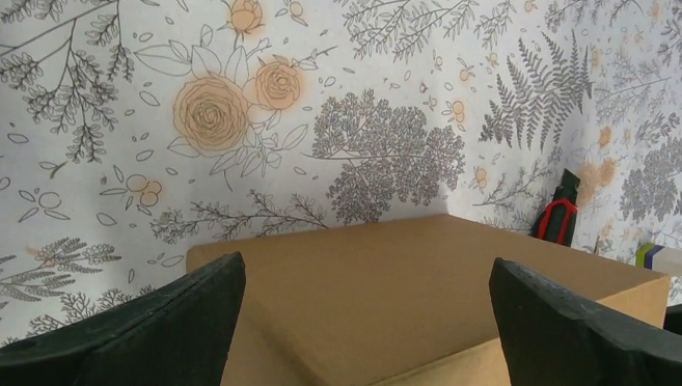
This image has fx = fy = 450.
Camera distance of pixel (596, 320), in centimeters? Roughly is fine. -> 9 centimeters
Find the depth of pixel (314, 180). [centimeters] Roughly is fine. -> 28 centimeters
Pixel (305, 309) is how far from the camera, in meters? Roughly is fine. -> 0.17 meters
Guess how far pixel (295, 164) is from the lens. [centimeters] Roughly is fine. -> 27 centimeters
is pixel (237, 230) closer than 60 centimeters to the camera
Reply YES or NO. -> YES
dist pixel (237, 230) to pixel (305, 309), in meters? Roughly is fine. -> 0.11 meters
